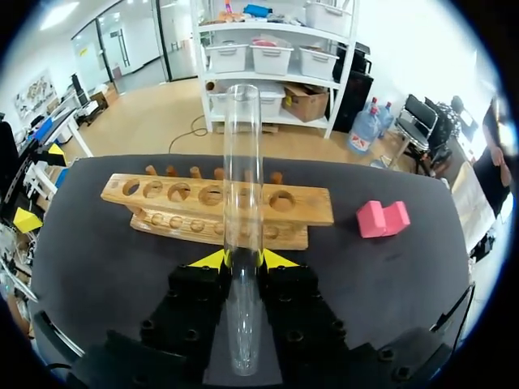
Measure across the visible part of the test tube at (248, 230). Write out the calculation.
Real size ≈ 2.2 cm
Opposite edges: (224, 230), (262, 230)
Size in the image = 262 − 224 = 38 px
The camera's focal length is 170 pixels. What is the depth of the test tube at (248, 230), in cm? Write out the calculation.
Distance = focal length × real size ÷ size in the image = 170 × 2.2 ÷ 38 = 9.8 cm
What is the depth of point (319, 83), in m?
1.073
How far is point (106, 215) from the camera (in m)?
0.216
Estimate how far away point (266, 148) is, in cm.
141.4
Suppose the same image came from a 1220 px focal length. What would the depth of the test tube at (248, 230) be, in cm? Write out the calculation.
Distance = focal length × real size ÷ size in the image = 1220 × 2.2 ÷ 38 = 70.6 cm
